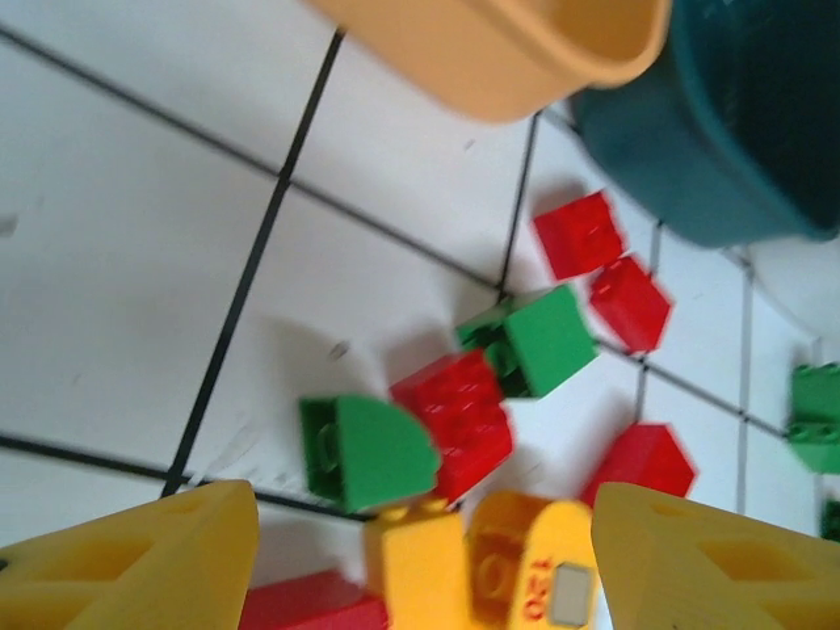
**If a portrait-mode effect kept the foreground crisp and blurred the background, which of the green lego near (x=372, y=456) or the red lego near (x=579, y=235) would end up blurrier?**
the red lego

**In normalised coordinates running from -1 at the left edge to +1 at the right edge, is the teal tub near (x=722, y=138)'s horizontal coordinate positive or negative?**
positive

**After a horizontal flip of the image, would the green lego near (x=372, y=456) sit on the right side of the red lego near (x=579, y=235)?**
yes

**To drag the green lego near (x=372, y=456) away from the red lego near (x=579, y=235), should I pull it leftward in the picture?**
yes

**To move the teal tub near (x=722, y=138) farther from the frame's centre, would a right or left pan of the camera help?**
left

**Under the rule 'ignore the red lego near (x=579, y=235) unless it is the nearer of it and the green lego near (x=372, y=456) to the lens', is the red lego near (x=579, y=235) ignored?**
yes

